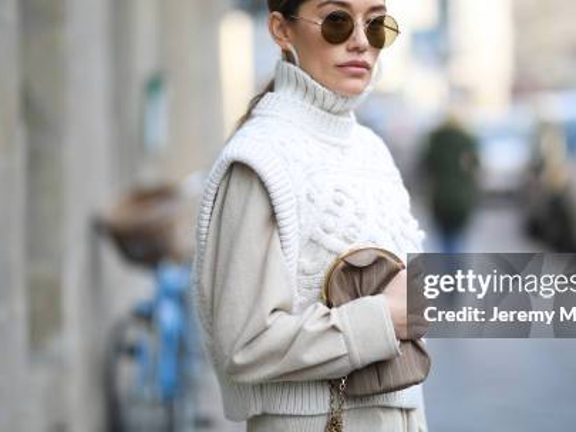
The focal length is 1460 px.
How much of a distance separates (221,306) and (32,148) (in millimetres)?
4442

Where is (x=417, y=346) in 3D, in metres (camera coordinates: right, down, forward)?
(0.24, 0.24, 2.66)

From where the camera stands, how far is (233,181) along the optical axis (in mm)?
2671

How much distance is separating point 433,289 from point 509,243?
18924 millimetres

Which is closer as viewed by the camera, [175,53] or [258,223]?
[258,223]

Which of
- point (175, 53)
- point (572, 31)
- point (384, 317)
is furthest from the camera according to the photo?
point (572, 31)

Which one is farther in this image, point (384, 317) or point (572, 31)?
point (572, 31)

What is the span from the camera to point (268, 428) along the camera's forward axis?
2771 mm

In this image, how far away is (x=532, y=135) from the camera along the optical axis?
78.2ft

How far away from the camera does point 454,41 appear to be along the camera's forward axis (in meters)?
28.9

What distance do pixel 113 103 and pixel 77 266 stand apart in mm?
2252

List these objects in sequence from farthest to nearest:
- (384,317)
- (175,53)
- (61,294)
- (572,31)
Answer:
(572,31) → (175,53) → (61,294) → (384,317)

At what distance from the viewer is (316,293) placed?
2691mm

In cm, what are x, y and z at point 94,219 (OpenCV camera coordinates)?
(-102, 2, 774)

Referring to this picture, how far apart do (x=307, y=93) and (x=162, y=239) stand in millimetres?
4870

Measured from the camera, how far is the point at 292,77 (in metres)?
2.80

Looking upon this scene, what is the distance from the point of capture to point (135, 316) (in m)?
7.72

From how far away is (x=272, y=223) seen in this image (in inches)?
104

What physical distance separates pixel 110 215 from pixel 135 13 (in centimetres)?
269

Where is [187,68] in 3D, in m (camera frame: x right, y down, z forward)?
(-0.96, -1.40, 13.95)

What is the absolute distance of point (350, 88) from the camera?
2765 millimetres

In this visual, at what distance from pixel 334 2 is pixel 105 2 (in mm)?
6275

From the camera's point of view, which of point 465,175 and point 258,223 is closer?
point 258,223
